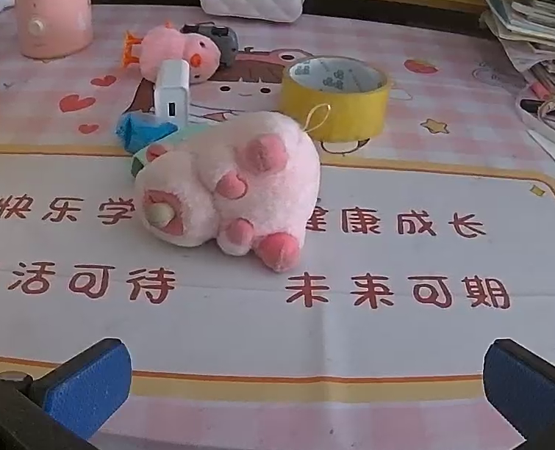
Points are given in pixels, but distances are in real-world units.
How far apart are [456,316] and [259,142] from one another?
5.84 inches

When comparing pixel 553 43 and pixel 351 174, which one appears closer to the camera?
pixel 351 174

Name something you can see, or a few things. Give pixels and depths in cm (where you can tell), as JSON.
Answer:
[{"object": "yellow tape roll", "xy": [334, 92]}, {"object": "white charger", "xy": [170, 89], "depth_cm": 40.6}, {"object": "blue clip", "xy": [140, 131], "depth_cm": 39.0}, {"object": "small pink duck toy", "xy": [176, 49], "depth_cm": 47.2}, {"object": "pink plush pig", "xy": [228, 192], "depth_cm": 29.3}]

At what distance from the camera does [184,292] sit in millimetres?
303

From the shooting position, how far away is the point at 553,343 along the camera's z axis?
0.287 metres

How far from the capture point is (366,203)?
37.7 centimetres

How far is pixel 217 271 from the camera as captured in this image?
31.8cm

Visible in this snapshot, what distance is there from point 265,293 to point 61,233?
13.8 centimetres

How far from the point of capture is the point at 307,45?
59.6 cm

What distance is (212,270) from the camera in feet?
1.042

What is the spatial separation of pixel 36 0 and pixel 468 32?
56.0 centimetres

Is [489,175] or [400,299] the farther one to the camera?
[489,175]

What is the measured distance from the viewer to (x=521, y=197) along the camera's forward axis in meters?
0.397

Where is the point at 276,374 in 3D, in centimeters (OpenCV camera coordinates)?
(-0.1, 7.4, 26.6)

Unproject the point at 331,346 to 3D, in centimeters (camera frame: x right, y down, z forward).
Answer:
(2.8, 6.3, 28.1)

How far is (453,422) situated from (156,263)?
18.7 cm

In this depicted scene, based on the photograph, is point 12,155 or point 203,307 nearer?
point 203,307

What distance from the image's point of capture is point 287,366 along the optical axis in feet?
0.886
